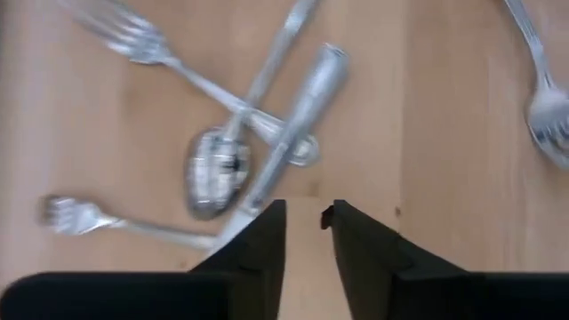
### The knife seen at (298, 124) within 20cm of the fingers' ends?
Yes

